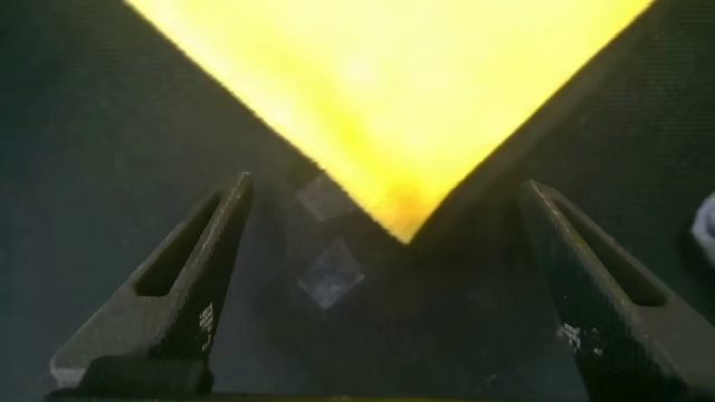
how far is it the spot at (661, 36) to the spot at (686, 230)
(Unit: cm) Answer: 7.4 centimeters.
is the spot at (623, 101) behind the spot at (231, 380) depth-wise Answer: No.
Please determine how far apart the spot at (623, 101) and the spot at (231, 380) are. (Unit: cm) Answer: 19.4 centimeters.
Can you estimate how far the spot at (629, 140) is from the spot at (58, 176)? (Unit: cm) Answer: 21.8 centimeters.
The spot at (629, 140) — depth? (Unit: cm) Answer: 13.3 centimeters.
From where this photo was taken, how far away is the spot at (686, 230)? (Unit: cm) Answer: 14.1 centimeters.
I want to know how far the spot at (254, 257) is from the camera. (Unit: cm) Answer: 14.8 centimeters.
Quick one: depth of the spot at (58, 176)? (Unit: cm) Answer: 14.0 centimeters.
